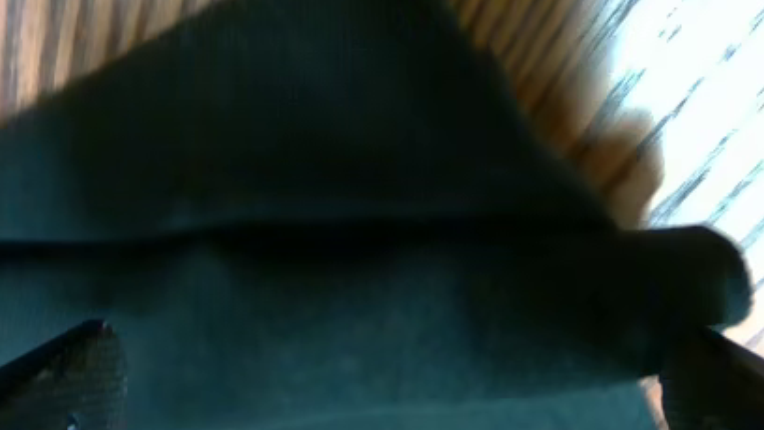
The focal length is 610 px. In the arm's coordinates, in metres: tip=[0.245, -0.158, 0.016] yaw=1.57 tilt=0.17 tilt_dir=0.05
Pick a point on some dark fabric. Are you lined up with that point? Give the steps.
Dark fabric: pixel (287, 199)
Where the gripper would land: (390, 325)
Error right in the picture ~ -0.017 m
Error up in the picture ~ 0.015 m
Picture right, in the arm's axes = (cos(yaw), sin(yaw)) = (cos(1.57), sin(1.57)) = (0.001, 1.000)
Picture up, in the arm's axes = (-sin(yaw), cos(yaw)) = (-1.000, 0.001)
Move = error right * picture right + error up * picture up = -0.017 * (0.001, 1.000) + 0.015 * (-1.000, 0.001) = (-0.015, -0.017) m
Target = tip + move = (0.245, -0.158) + (-0.015, -0.017) = (0.230, -0.175) m
Distance to move = sqrt((-0.015)**2 + (-0.017)**2) = 0.023 m
Lined up (within 0.02 m)? 0.023 >= 0.02, so no
